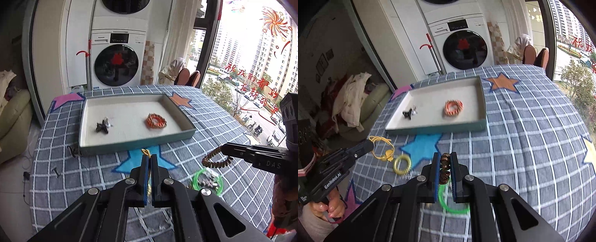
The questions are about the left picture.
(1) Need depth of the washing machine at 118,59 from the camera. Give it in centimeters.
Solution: 112.3cm
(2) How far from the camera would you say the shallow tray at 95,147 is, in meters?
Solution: 0.218m
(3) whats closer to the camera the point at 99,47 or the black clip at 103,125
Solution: the black clip at 103,125
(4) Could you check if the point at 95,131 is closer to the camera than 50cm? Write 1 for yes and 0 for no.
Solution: 1
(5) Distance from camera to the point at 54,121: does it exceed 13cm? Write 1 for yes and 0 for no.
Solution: 1
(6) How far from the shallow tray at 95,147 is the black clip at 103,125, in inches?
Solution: 3.1in
